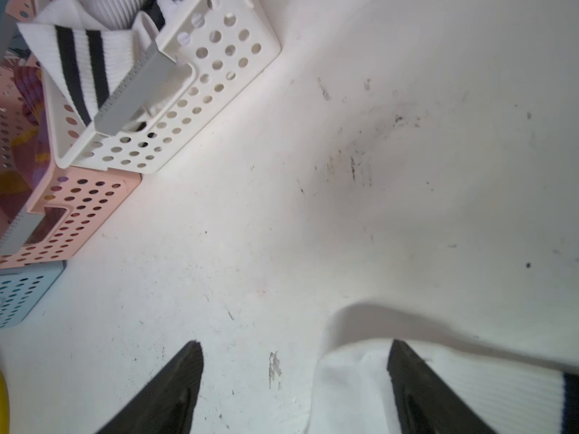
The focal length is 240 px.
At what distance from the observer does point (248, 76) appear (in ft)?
0.699

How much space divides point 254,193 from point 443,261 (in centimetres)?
14.7

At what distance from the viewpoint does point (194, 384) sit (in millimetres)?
92

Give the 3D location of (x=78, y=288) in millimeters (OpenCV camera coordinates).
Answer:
(-295, 94, 347)

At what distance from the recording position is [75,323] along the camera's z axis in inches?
13.53

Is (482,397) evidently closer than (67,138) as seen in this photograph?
Yes

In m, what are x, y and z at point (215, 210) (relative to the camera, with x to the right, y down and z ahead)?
(-0.069, -0.006, 0.233)

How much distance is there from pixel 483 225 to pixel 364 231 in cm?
6.6

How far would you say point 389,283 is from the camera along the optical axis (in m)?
0.156

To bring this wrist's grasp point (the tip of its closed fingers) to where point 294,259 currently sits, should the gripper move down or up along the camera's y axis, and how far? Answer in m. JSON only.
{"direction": "up", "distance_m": 0.019}

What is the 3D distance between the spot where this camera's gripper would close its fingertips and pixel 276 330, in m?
0.104

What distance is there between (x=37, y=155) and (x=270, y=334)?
0.361m

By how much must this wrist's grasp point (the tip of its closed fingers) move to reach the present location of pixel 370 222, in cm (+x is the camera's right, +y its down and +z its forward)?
(5.2, -4.6, 6.8)

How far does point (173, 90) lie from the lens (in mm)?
190

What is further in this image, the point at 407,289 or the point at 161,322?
the point at 161,322

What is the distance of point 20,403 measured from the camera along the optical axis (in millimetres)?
406

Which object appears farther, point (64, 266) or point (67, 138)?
point (64, 266)

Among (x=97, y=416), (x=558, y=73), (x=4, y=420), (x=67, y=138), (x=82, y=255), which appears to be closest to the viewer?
(x=558, y=73)

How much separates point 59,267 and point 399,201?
1.503ft

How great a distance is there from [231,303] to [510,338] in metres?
0.190

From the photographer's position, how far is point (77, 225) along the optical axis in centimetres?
30.0

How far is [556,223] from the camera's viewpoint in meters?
0.121

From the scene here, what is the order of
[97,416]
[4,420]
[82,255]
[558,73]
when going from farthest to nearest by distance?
[4,420]
[82,255]
[97,416]
[558,73]

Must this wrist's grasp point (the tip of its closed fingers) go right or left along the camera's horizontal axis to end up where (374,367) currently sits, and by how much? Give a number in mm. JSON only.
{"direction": "right", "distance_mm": 49}

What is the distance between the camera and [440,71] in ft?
0.493

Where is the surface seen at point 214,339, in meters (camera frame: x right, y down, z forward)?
(-0.068, 0.103, 0.223)

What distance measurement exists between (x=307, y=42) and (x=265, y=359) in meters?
0.242
